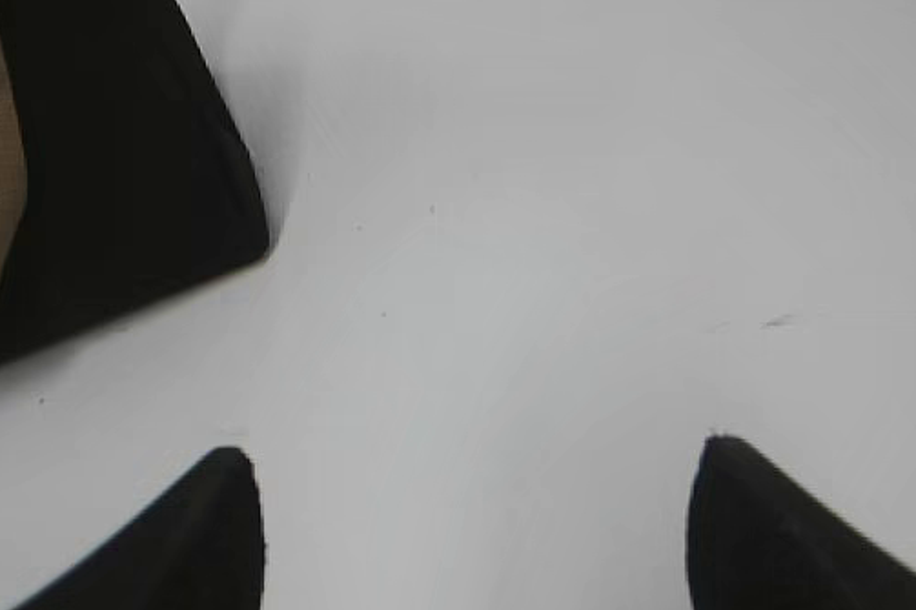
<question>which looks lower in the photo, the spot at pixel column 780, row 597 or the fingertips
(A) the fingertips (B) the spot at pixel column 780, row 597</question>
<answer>B</answer>
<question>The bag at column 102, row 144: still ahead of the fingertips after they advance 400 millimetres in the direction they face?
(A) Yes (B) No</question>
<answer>B</answer>
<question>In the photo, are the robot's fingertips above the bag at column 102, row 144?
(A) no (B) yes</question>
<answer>A</answer>
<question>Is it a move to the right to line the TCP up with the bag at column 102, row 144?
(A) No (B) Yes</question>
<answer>A</answer>
